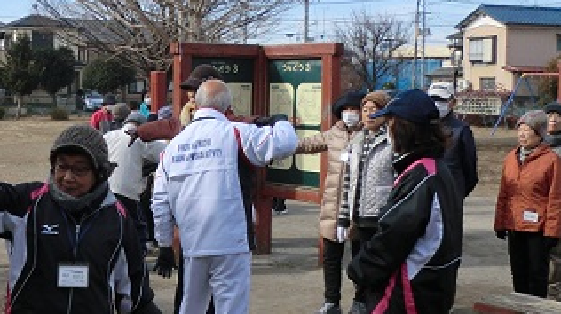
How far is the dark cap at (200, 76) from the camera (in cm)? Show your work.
Endpoints: (180, 88), (216, 69)
Real size ≈ 23.8 cm
Apparent size = sqrt((216 - 180)^2 + (88 - 69)^2) = 41 px
Focal length ≈ 990 px
Depth = focal length * real size / apparent size = 990 * 23.8 / 41 = 574.7 cm
